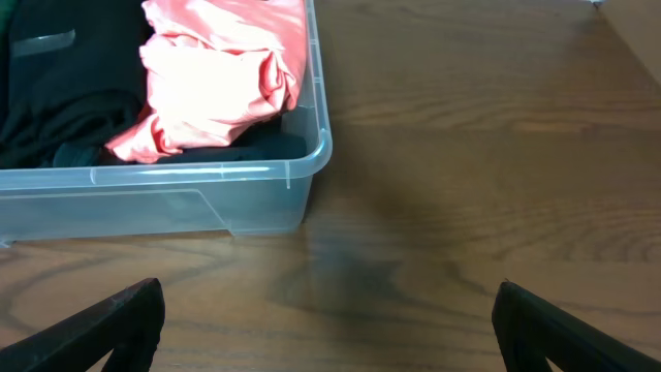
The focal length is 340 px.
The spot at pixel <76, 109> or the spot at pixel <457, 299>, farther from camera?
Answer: The spot at pixel <457, 299>.
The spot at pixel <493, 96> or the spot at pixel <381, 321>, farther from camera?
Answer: The spot at pixel <493, 96>.
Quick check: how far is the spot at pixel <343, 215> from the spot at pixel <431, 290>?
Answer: Approximately 114 millimetres.
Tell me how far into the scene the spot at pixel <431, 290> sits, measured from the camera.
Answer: Approximately 320 millimetres.
